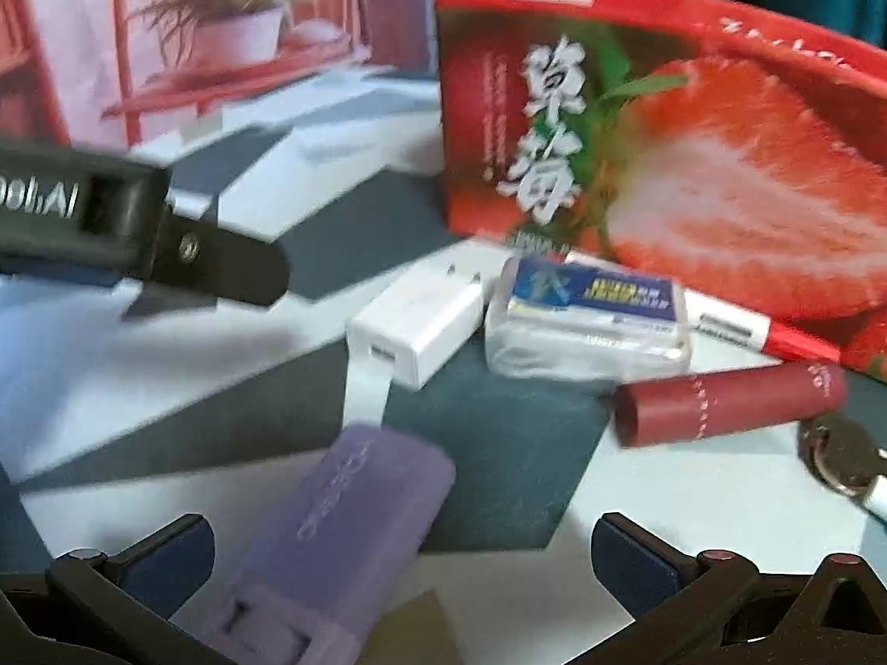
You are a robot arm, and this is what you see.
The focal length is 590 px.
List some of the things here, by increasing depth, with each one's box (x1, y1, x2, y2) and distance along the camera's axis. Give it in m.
1. dark red tube: [616, 362, 846, 447], 0.180 m
2. clear plastic case: [485, 257, 692, 385], 0.209 m
3. small white box: [346, 266, 487, 391], 0.216 m
4. red white marker: [565, 251, 841, 363], 0.218 m

